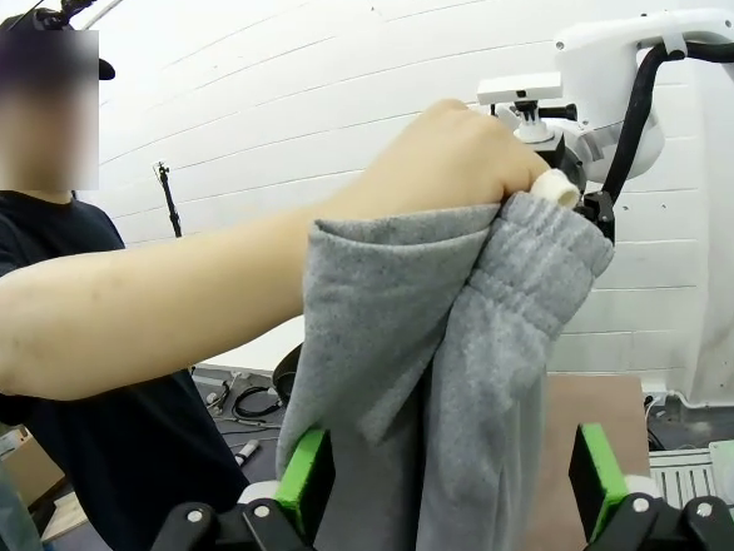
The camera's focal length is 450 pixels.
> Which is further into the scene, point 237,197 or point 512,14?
It would be point 237,197.
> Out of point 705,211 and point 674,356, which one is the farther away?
Point 674,356, it's more distant.
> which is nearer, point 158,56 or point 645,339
That's point 645,339.
